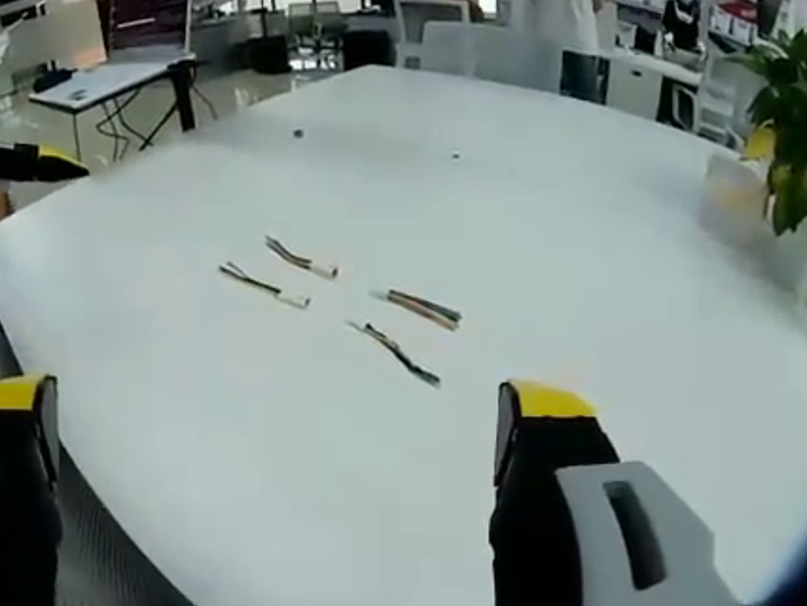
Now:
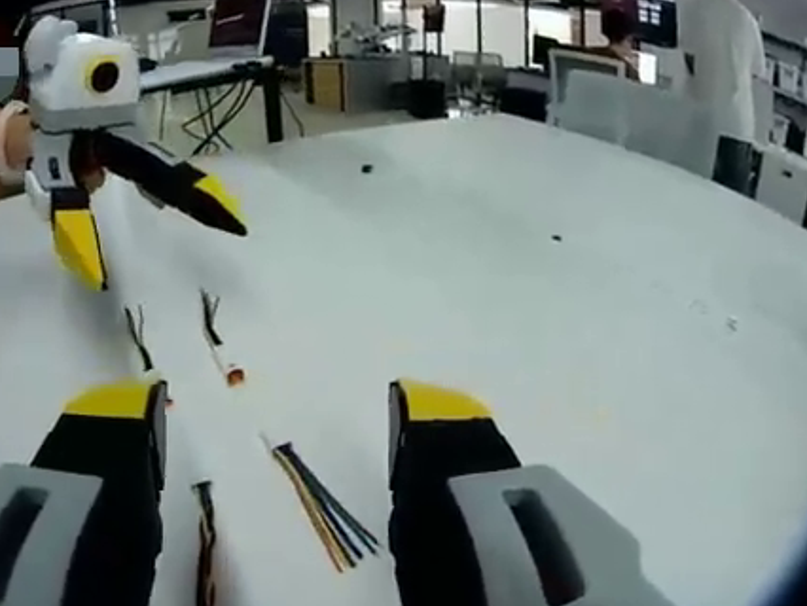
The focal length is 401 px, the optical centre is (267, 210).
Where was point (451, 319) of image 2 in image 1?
[419, 214]
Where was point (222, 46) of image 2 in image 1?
[125, 48]
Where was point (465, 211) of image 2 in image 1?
[386, 151]
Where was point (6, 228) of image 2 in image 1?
[20, 255]
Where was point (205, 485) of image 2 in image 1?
[367, 328]
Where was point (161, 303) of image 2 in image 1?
[240, 257]
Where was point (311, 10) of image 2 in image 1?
out of view
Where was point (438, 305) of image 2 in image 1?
[407, 210]
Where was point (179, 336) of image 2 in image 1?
[273, 270]
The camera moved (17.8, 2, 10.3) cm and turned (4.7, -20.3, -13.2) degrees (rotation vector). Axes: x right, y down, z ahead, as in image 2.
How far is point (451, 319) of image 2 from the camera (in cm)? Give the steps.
Same point in image 1: (419, 214)
Lens distortion: too large to triangulate
Depth by eye ≈ 24.0 cm
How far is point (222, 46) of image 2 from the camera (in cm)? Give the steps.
Same point in image 1: (125, 48)
Lens distortion: too large to triangulate
Depth by eye ≈ 79.4 cm
